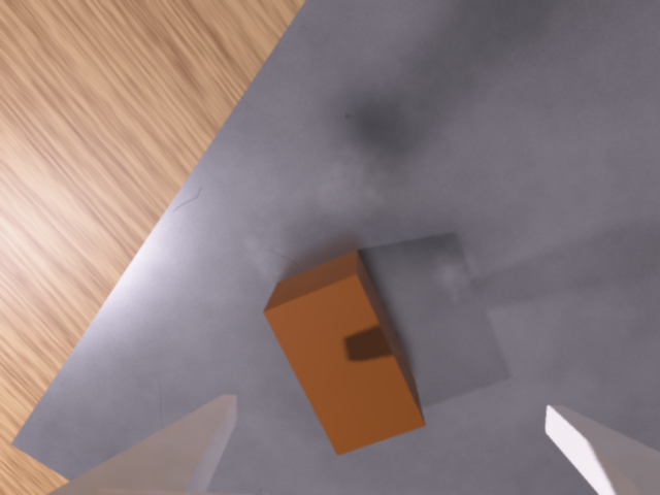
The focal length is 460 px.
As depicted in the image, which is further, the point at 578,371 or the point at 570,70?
the point at 578,371

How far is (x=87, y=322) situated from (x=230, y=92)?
0.406ft

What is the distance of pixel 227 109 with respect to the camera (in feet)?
0.59

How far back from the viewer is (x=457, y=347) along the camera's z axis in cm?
20.1

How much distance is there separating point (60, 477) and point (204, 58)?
8.66 inches

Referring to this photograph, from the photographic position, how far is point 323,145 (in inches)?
7.11

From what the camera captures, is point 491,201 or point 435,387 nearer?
point 491,201

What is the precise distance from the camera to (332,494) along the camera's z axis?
226mm

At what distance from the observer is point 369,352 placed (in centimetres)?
16.9

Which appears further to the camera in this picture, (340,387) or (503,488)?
(503,488)

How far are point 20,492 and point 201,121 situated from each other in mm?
218

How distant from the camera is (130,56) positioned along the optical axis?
17.7 centimetres

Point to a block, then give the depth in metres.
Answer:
(344,354), 0.169 metres

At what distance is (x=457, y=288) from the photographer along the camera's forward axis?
0.634 feet

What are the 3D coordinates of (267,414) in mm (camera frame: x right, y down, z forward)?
(-29, 79, 215)

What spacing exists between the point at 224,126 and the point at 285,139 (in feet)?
0.08

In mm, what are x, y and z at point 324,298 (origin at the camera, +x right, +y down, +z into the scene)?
(-2, 18, 164)

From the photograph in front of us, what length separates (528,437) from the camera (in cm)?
21.1
